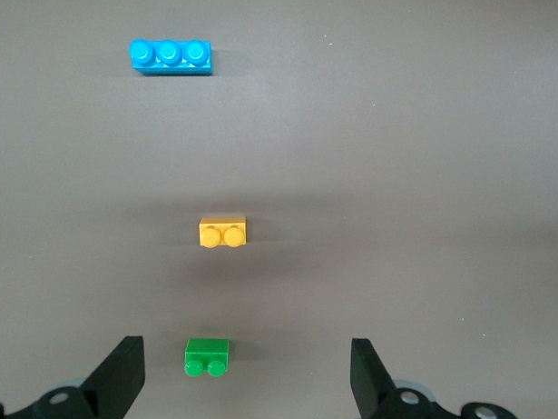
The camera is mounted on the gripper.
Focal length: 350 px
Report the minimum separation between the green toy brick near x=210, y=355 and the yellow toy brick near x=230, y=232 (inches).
6.4
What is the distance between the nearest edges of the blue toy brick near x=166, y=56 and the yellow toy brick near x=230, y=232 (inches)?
7.4
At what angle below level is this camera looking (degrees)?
76
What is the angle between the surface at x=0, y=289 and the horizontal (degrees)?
0
